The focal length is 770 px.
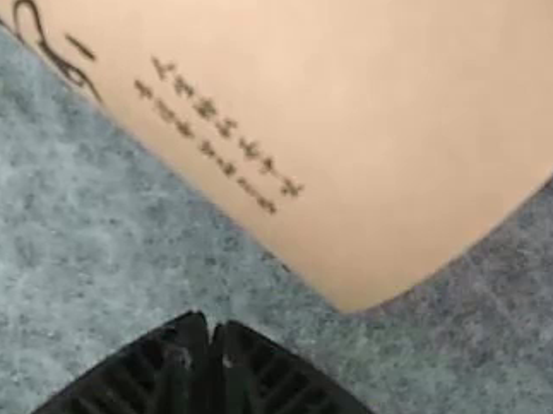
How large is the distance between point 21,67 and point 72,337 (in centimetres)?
4.9

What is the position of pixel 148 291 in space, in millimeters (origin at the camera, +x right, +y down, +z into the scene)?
(-23, 15, 136)

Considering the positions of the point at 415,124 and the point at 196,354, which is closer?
the point at 415,124

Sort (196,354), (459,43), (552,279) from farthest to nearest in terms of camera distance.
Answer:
(552,279)
(196,354)
(459,43)

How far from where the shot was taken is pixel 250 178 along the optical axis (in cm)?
8.8

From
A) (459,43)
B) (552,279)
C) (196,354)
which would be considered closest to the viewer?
(459,43)

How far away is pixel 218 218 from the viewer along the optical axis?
0.138m

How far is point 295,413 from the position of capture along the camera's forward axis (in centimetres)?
10.6

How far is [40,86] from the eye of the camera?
0.138m

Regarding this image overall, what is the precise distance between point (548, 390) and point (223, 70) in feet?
0.301

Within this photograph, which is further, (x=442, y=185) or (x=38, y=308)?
(x=38, y=308)

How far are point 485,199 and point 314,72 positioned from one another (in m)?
0.023

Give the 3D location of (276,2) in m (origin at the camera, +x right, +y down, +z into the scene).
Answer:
(0.000, -0.021, 0.080)

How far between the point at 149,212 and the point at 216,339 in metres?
0.027

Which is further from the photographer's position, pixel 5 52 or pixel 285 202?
pixel 5 52

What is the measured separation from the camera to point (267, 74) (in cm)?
8.2

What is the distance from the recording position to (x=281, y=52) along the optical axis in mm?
81

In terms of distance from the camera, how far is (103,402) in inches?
4.18

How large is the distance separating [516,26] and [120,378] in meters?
0.070

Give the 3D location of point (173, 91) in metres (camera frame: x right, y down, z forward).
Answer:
(-0.011, -0.013, 0.086)

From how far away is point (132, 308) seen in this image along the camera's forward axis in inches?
5.31

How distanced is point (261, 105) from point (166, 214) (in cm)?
5.9

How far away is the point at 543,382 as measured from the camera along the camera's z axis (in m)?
0.139
